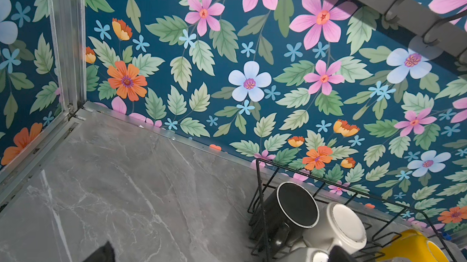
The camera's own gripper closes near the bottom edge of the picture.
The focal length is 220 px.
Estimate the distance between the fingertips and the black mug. 28.5 cm.
